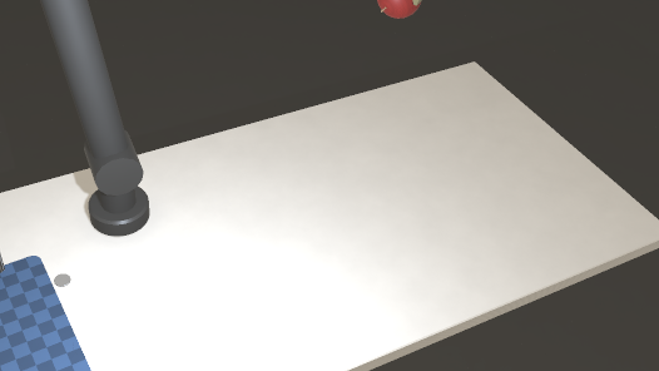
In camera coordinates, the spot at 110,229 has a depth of 1.21 m.
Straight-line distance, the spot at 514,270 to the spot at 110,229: 0.64 m.
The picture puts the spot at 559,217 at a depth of 1.36 m.
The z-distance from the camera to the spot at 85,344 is 1.07 m.
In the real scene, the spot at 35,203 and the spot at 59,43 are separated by 0.38 m, point to point.
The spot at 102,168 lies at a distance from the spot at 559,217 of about 0.77 m.
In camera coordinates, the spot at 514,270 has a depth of 1.26 m.
